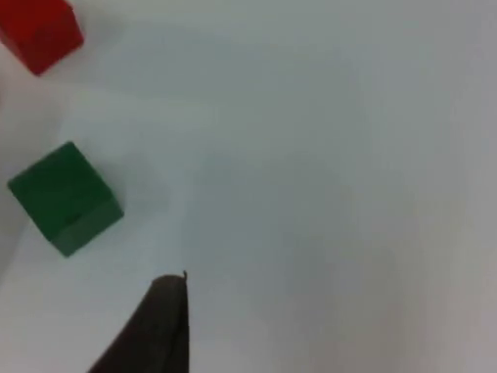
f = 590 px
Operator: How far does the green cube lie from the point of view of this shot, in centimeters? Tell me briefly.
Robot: The green cube is at a depth of 36.8 cm.
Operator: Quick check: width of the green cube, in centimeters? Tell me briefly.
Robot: The width of the green cube is 4.8 cm.
